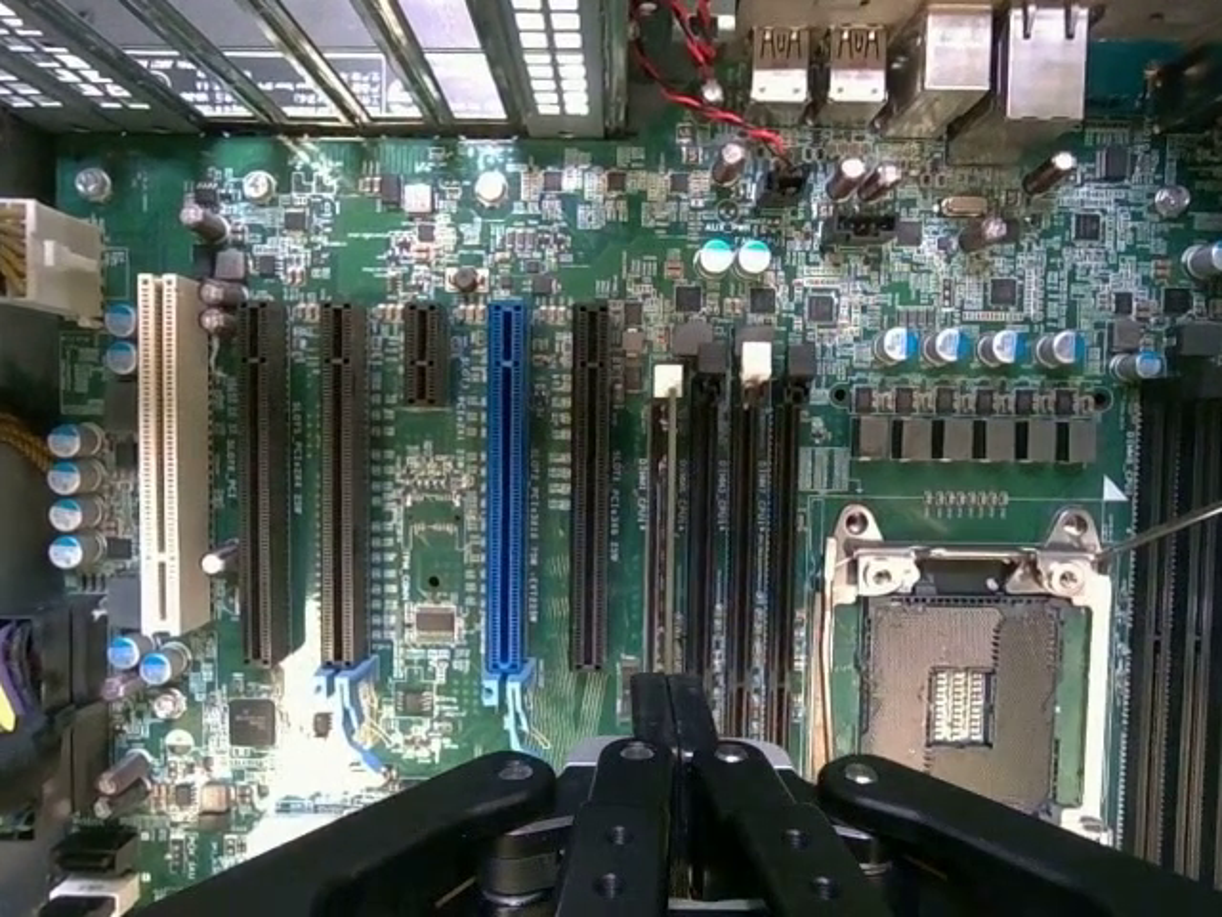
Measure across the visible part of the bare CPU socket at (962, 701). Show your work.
Physical span ≈ 4.9 cm
Opposite edges: (864, 697), (1053, 706)
Span in the image = √((1053 − 864)² + (706 − 697)²) = 189 px
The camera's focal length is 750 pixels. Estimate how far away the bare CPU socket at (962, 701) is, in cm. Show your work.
Distance = focal length × physical span / span in the image = 750 × 4.9 / 189 = 19.4 cm
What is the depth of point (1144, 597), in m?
0.190
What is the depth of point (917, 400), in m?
0.188
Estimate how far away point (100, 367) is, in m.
0.188
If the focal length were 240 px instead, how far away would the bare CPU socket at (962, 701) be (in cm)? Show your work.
Distance = focal length × physical span / span in the image = 240 × 4.9 / 189 = 6.2 cm
